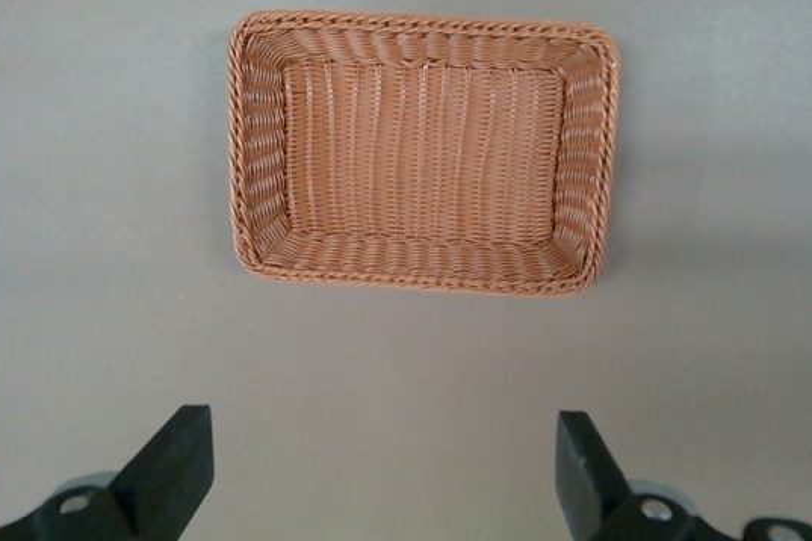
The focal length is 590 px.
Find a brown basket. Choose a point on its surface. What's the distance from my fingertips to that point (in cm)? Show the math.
Where the fingertips would meet: at (385, 442), depth ~ 16.4 cm
Brown basket: at (412, 150), depth ~ 58.7 cm
Ahead = object depth - fingertip depth = 58.7 - 16.4 = 42.3 cm
Right of the fingertips ~ 0.0 cm
Down from the fingertips ~ -13.3 cm
Straight-line distance = sqrt(ahead**2 + right**2 + down**2) = sqrt(42.3**2 + 0.0**2 + (-13.3)**2) = 44.3 cm
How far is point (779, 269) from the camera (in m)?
0.599
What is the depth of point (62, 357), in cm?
64.9
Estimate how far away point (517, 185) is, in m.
0.589
